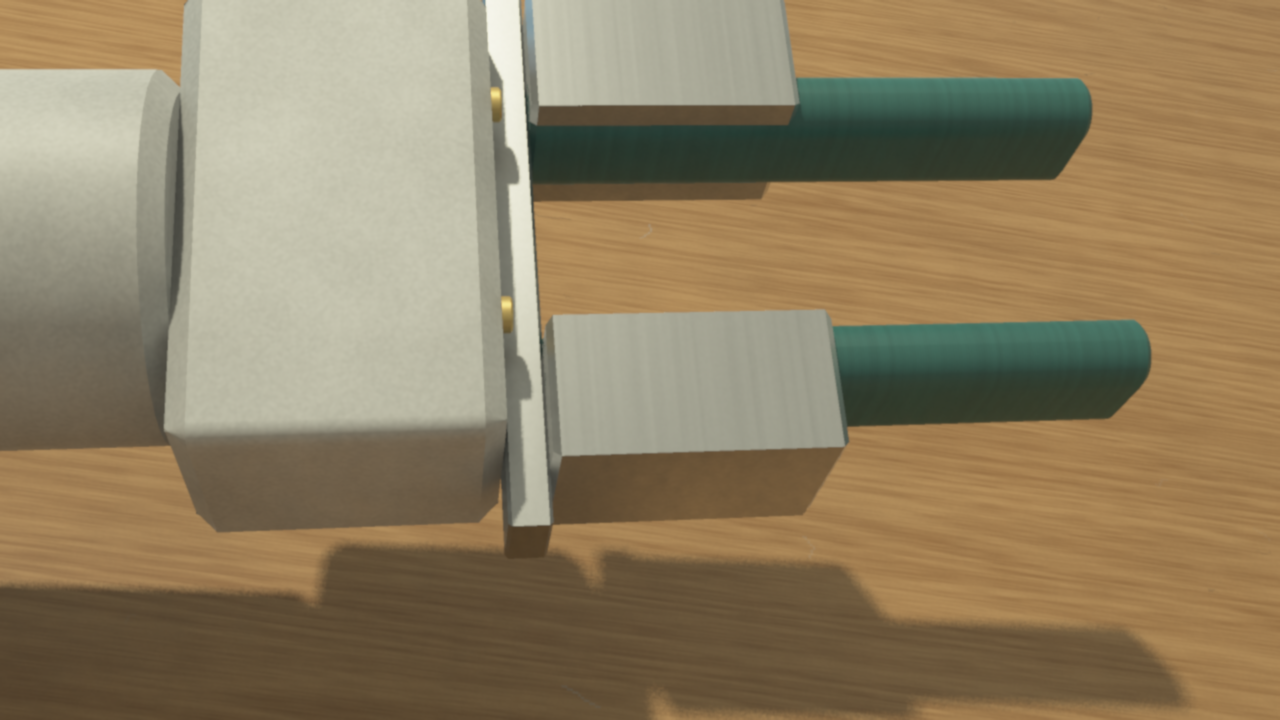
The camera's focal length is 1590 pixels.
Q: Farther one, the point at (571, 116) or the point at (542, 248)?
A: The point at (542, 248)
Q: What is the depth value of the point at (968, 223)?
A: About 42.5 centimeters
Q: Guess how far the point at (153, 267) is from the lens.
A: About 20.5 centimeters
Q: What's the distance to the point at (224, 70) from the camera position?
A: About 22.2 centimeters
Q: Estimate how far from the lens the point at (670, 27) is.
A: About 24.0 centimeters
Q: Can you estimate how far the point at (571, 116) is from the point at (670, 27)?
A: About 2.1 centimeters
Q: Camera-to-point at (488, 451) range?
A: About 21.1 centimeters
